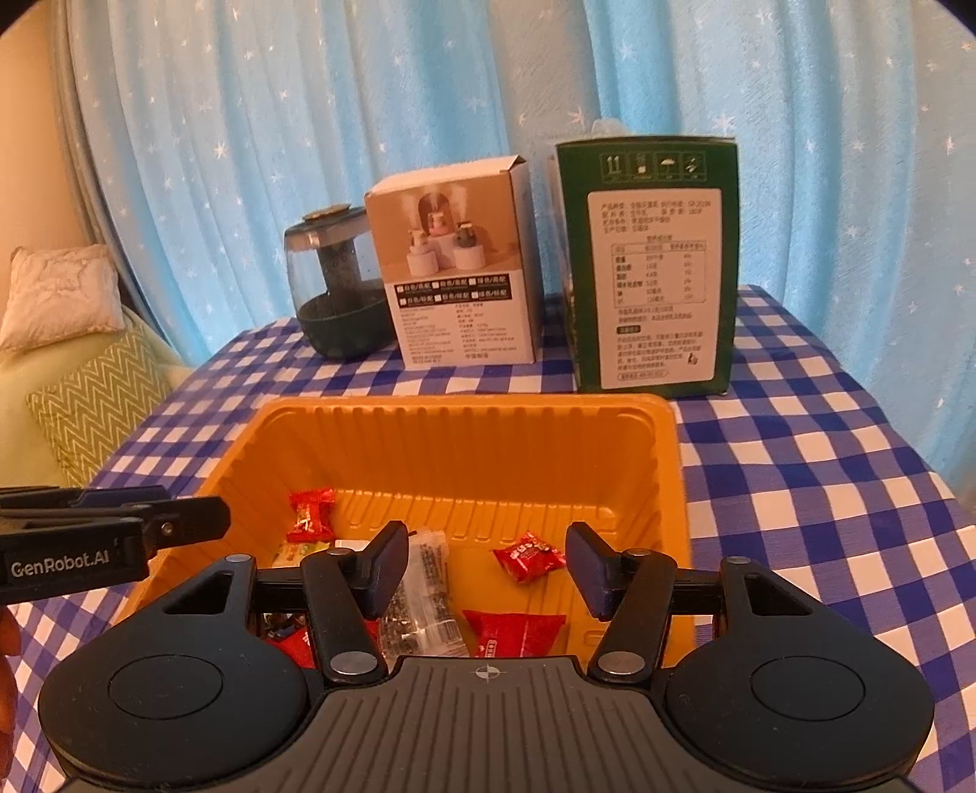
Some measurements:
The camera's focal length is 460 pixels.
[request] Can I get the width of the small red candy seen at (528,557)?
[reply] about 0.028 metres
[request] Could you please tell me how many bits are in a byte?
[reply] Eight bits.
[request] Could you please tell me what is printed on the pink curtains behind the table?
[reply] The curtains are actually blue, and they have white stars on them.
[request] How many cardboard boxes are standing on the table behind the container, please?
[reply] There are two boxes standing there.
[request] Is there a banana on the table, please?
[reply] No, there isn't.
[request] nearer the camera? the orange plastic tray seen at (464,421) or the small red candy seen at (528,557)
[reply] the small red candy
